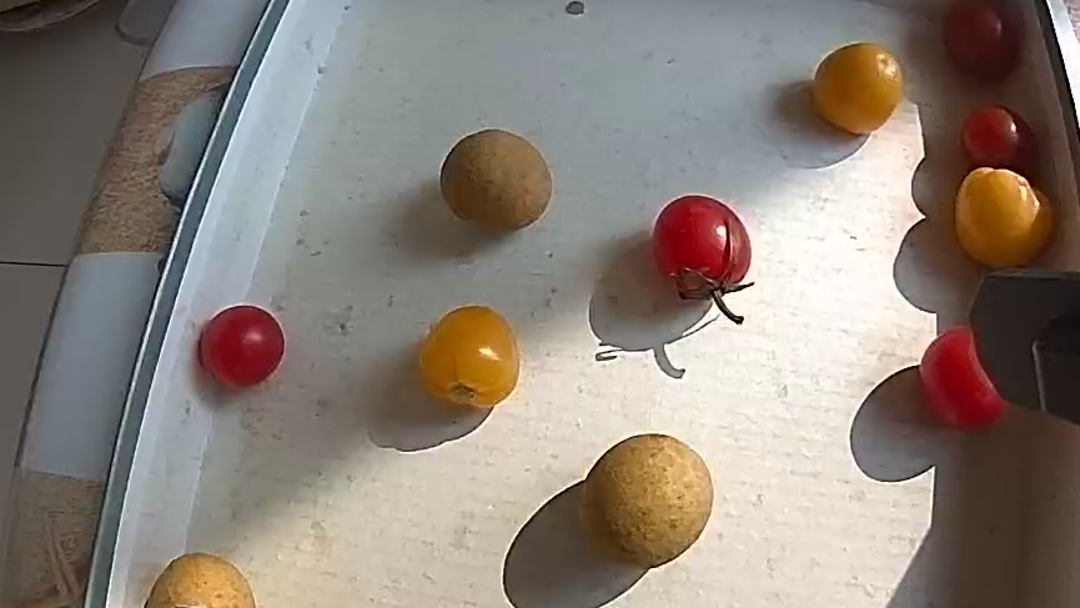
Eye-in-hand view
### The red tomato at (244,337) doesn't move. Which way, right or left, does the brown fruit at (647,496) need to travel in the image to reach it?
Left

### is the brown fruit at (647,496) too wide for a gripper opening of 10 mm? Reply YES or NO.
YES

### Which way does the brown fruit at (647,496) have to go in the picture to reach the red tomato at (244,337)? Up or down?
Up

